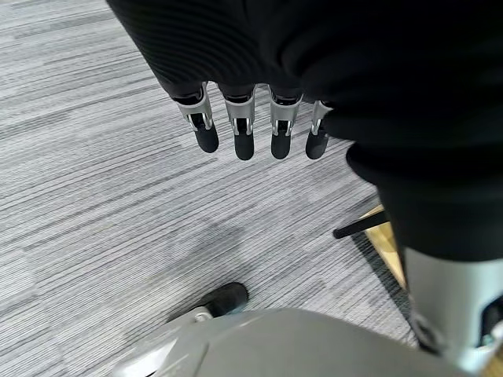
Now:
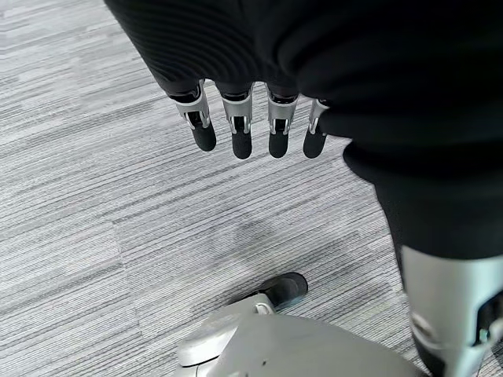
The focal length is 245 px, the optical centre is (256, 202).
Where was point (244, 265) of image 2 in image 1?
[182, 281]
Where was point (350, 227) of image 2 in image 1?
[287, 231]
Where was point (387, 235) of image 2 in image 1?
[321, 235]
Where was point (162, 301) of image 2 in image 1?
[89, 332]
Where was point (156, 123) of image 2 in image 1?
[74, 134]
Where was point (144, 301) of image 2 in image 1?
[67, 335]
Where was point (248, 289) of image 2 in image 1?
[187, 306]
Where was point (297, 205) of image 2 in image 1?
[235, 214]
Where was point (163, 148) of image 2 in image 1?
[84, 162]
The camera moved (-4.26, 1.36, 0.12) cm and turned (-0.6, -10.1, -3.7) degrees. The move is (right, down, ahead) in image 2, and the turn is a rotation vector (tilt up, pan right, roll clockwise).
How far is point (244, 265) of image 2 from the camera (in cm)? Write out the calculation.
Match in image 1: (182, 281)
Lens distortion: small
Without the rotation = (182, 281) rotated by (0.6, 10.1, 3.7) degrees = (223, 272)
Disparity in x = 223 − 244 = -21 px
Pixels from centre = 223 − 256 = -33 px
Depth = (focal length × move right − pixels from centre × move ahead) ÷ disparity = (245 × (-4.26) − (-33) × 0.12) ÷ (-21) = (-1043.7 − (-3.96)) ÷ (-21) = -1039.74 ÷ (-21) = 49.5 cm
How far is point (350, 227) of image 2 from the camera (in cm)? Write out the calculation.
Match in image 1: (287, 231)
Lens distortion: small
Without the rotation = (287, 231) rotated by (0.6, 10.1, 3.7) degrees = (330, 233)
Disparity in x = 330 − 350 = -20 px
Pixels from centre = 330 − 256 = 74 px
Depth = (focal length × move right − pixels from centre × move ahead) ÷ disparity = (245 × (-4.26) − 74 × 0.12) ÷ (-20) = (-1043.7 − 8.88) ÷ (-20) = -1052.58 ÷ (-20) = 52.6 cm
